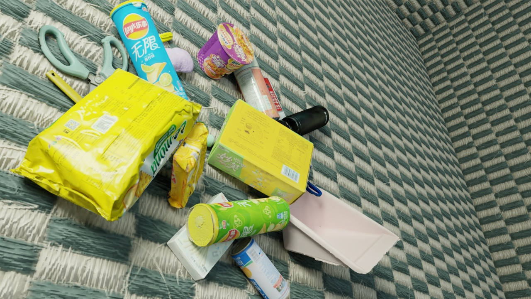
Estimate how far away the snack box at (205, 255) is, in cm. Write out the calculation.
Edge pixels: (227, 199), (173, 253)
True span across the line of sight ≈ 13.9 cm
Span in the image = √((227 - 173)² + (253 - 199)²) = 76 px
Focal length ≈ 380 px
Depth = focal length × true span / span in the image = 380 × 13.9 / 76 = 69.5 cm
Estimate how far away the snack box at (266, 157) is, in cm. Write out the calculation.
Edge pixels: (219, 131), (308, 179)
True span across the line of sight ≈ 22.0 cm
Span in the image = √((308 - 219)² + (179 - 131)²) = 101 px
Depth = focal length × true span / span in the image = 380 × 22.0 / 101 = 82.8 cm
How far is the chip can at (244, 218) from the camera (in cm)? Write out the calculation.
Edge pixels: (186, 227), (289, 216)
True span across the line of sight ≈ 19.3 cm
Span in the image = √((289 - 186)² + (227 - 216)²) = 104 px
Depth = focal length × true span / span in the image = 380 × 19.3 / 104 = 70.5 cm
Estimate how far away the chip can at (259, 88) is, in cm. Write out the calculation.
Edge pixels: (253, 56), (279, 119)
True span across the line of sight ≈ 17.0 cm
Span in the image = √((279 - 253)² + (119 - 56)²) = 68 px
Depth = focal length × true span / span in the image = 380 × 17.0 / 68 = 95.0 cm
